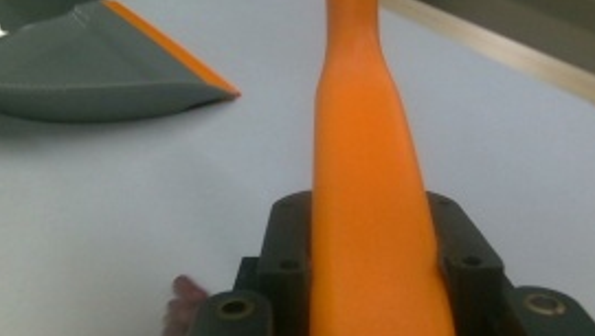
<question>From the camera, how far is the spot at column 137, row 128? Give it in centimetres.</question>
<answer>26.9 centimetres</answer>
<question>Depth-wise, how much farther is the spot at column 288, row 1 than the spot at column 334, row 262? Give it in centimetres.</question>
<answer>35.9 centimetres</answer>
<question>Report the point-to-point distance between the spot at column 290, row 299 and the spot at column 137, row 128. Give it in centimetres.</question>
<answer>21.6 centimetres</answer>
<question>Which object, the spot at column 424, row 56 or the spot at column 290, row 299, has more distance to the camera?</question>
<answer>The spot at column 424, row 56</answer>
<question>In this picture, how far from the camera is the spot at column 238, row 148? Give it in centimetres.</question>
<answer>25.9 centimetres</answer>
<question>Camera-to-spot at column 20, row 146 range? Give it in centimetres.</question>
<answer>25.1 centimetres</answer>
